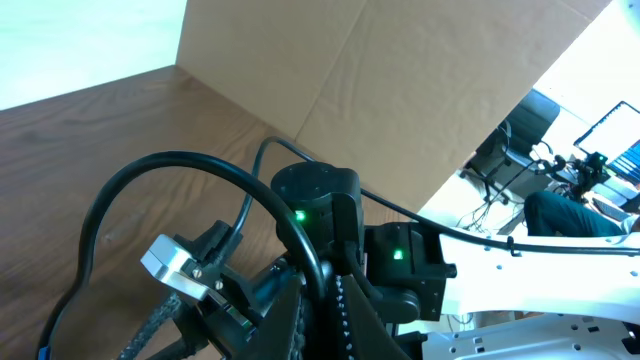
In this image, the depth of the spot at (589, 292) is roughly 9.8 inches.
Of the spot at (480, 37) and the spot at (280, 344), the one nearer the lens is the spot at (280, 344).
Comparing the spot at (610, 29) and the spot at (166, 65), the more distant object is the spot at (610, 29).
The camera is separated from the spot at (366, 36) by 29.1 inches.
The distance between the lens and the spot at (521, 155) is 138.8 inches.
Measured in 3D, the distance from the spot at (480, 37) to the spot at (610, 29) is 146.4 inches.
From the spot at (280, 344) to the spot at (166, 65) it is 39.4 inches.
